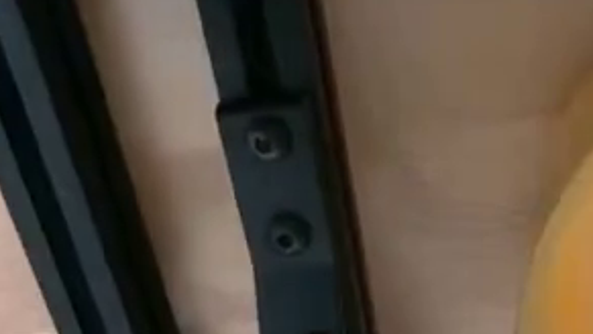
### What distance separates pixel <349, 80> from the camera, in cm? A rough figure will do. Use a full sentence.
The camera is separated from pixel <349, 80> by 15 cm.

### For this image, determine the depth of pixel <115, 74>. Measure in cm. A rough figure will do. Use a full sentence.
The scene depth at pixel <115, 74> is 17 cm.

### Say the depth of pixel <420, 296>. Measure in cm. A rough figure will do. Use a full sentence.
The z-distance from the camera to pixel <420, 296> is 17 cm.

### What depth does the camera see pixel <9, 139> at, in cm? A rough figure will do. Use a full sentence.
Pixel <9, 139> sits 16 cm from the camera.

